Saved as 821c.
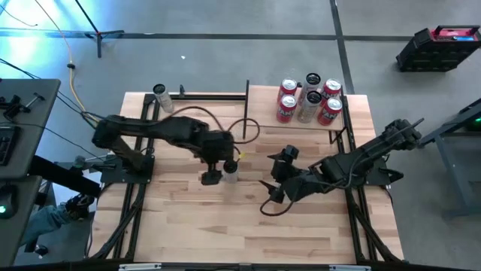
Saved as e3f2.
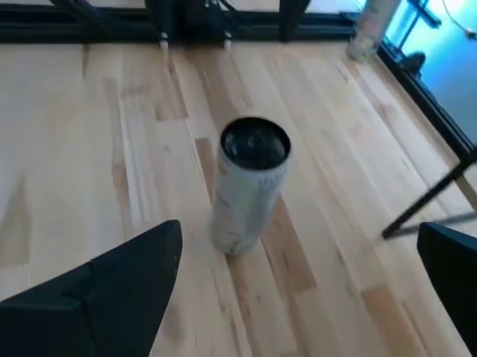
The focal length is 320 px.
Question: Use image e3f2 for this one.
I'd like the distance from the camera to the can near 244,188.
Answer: 0.248 m

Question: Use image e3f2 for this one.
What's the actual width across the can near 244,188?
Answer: 0.053 m

